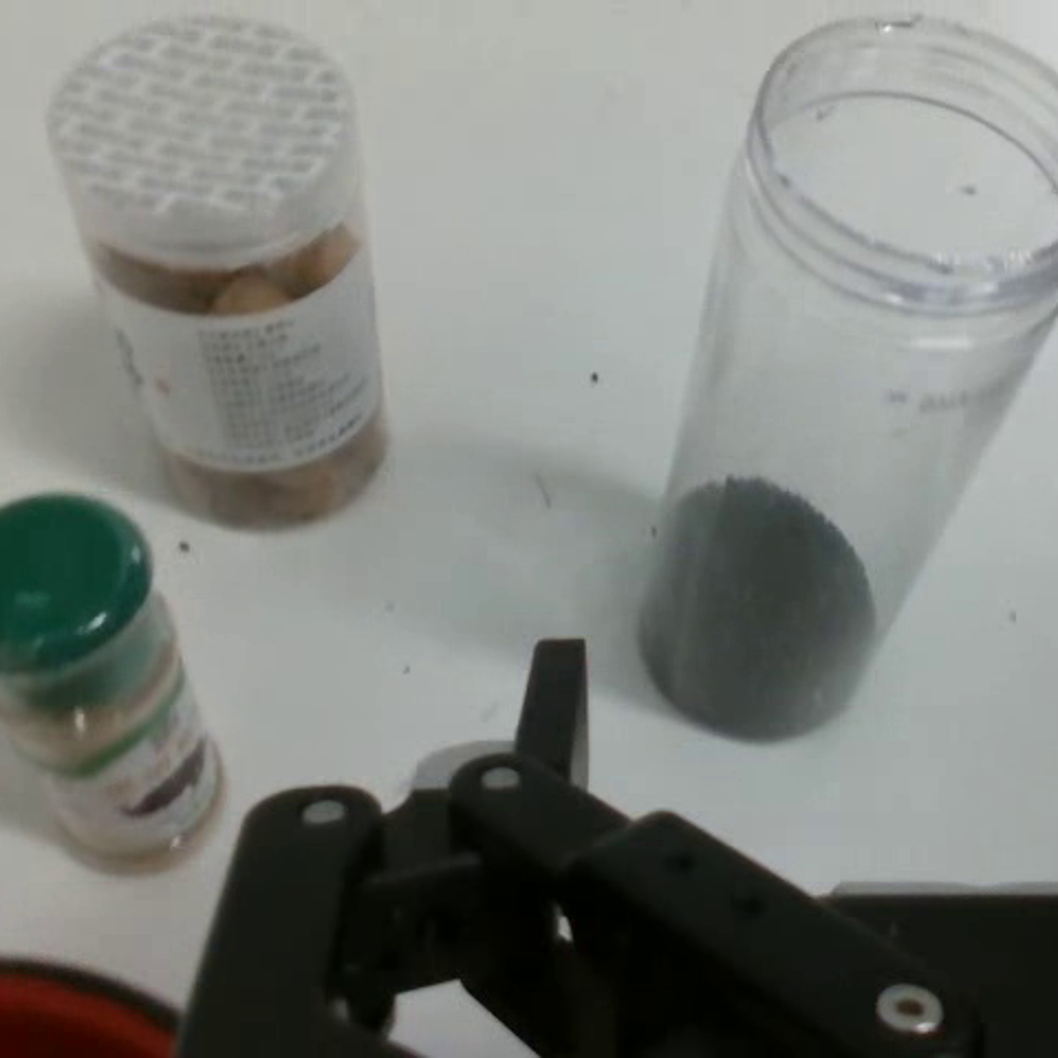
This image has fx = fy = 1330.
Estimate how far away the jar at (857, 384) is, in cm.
25.2
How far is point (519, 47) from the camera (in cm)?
49.3
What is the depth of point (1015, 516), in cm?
40.3
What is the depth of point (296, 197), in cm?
28.4
